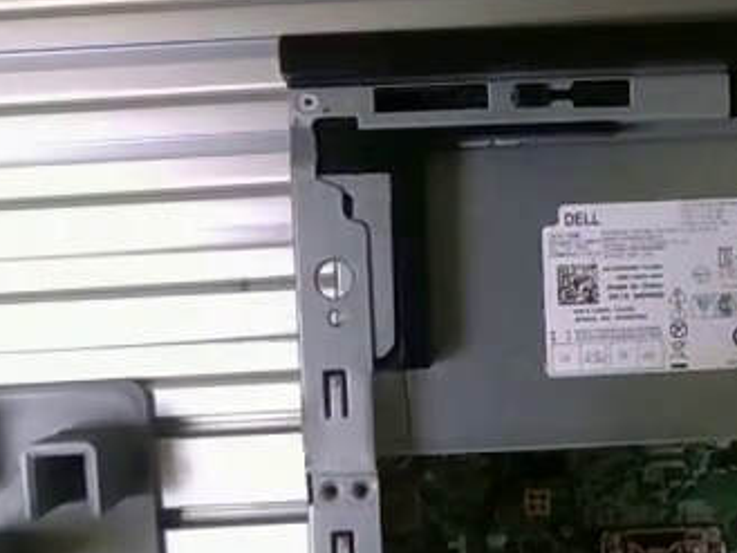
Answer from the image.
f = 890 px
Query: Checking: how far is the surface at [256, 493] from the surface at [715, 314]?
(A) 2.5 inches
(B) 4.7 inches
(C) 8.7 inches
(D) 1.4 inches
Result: (C)
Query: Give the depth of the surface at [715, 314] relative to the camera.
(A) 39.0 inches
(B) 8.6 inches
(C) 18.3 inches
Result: (B)
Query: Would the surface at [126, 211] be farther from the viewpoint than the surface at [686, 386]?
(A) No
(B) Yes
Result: (B)
